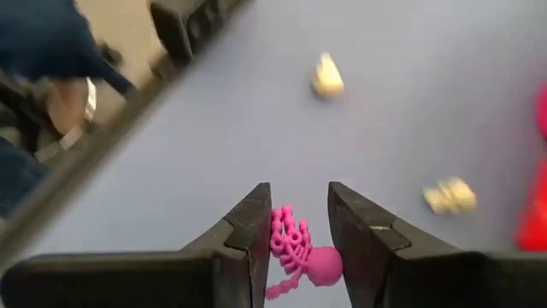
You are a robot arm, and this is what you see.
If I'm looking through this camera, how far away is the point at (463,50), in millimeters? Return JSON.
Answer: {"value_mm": 279}
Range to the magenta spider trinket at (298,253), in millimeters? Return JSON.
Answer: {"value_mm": 91}
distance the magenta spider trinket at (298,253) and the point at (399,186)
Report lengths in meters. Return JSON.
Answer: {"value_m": 0.159}
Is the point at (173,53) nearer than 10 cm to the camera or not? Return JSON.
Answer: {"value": false}
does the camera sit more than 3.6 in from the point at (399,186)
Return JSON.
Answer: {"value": true}
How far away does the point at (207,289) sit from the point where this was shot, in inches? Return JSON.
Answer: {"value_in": 1.4}
